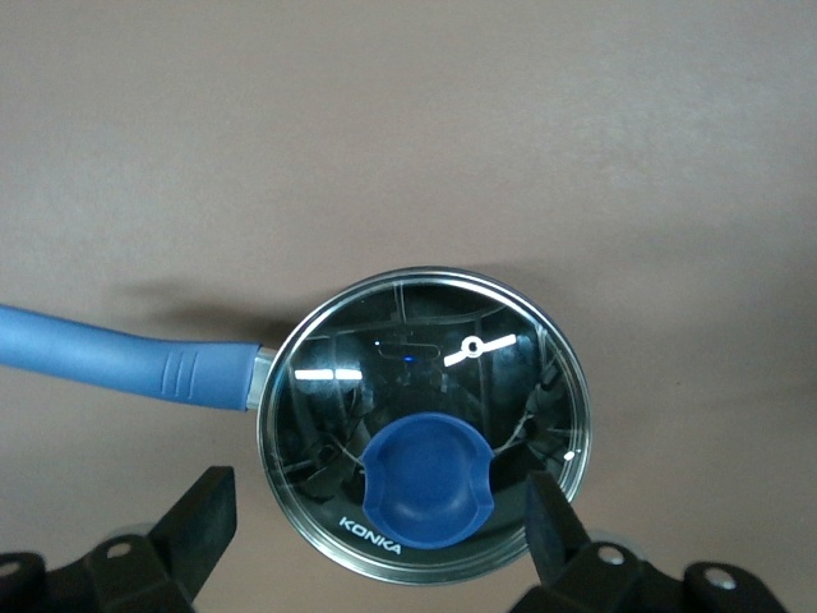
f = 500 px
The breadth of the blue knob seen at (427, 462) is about 5.1 cm.
